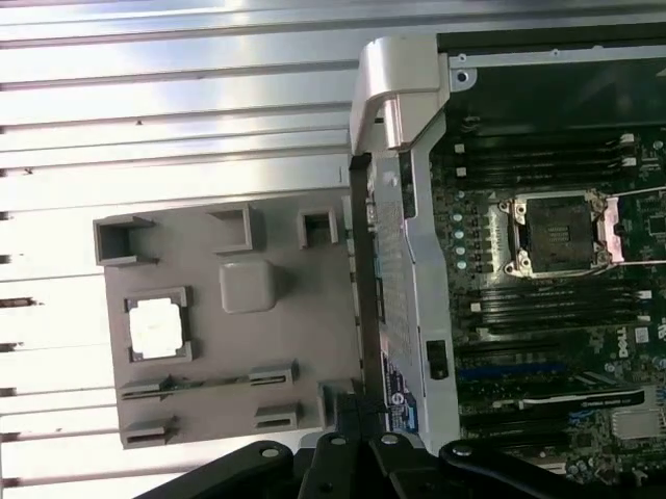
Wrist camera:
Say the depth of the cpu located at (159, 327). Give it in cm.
Somewhere near 35.0cm.

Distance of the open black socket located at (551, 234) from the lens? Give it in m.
Roughly 0.362m from the viewpoint.

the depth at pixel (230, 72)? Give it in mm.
I'd say 381mm.

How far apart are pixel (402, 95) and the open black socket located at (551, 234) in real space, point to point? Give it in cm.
roughly 22.6cm

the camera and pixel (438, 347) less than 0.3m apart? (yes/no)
yes

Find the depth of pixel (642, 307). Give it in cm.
Maybe 35.5cm.

